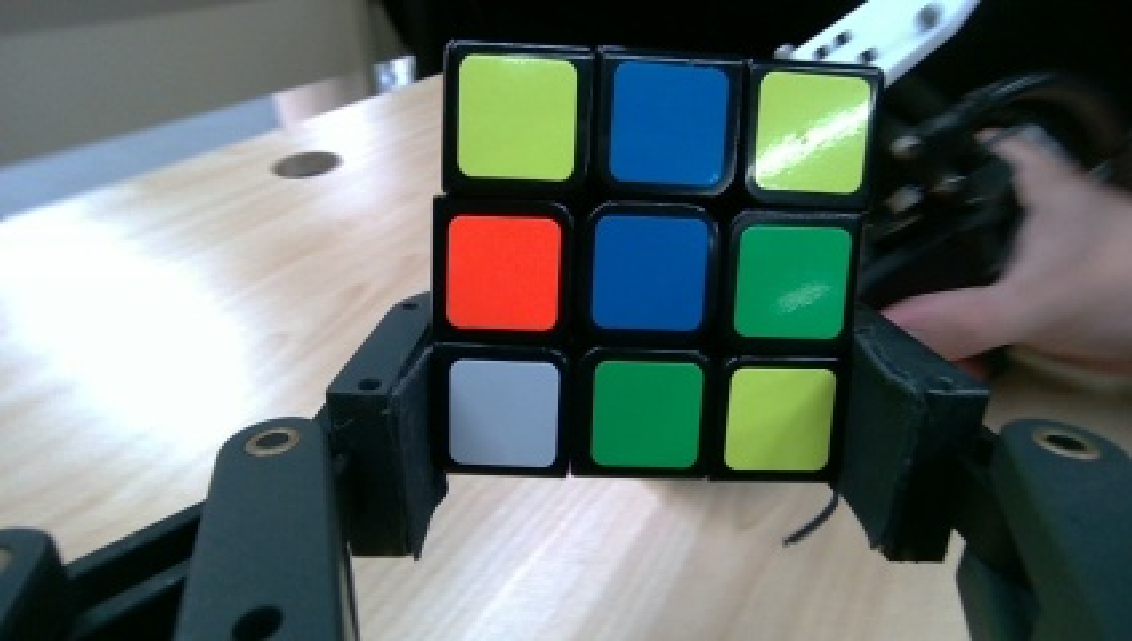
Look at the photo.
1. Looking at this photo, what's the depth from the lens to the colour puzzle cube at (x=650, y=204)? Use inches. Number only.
3.2
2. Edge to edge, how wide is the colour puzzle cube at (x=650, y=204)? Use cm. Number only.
6.0
